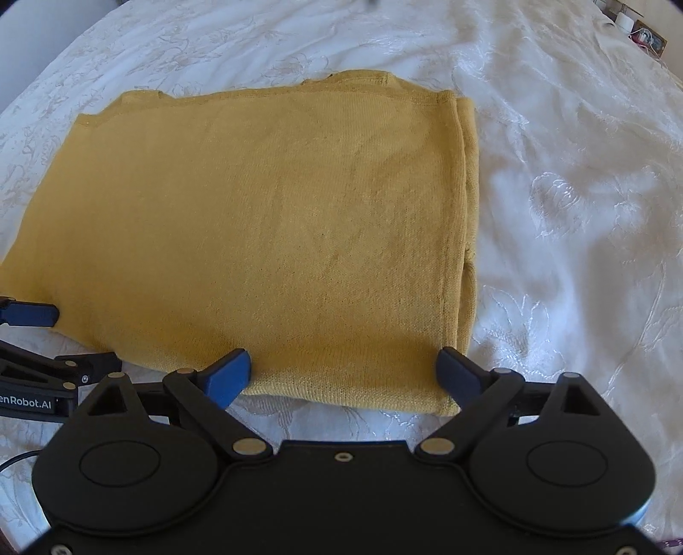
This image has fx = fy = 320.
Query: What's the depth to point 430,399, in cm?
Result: 13.2 cm
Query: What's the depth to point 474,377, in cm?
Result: 9.5 cm
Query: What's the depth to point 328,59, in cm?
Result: 26.0 cm
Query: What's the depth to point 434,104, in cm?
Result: 21.8 cm
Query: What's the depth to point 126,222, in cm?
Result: 18.6 cm
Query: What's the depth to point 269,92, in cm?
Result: 23.1 cm
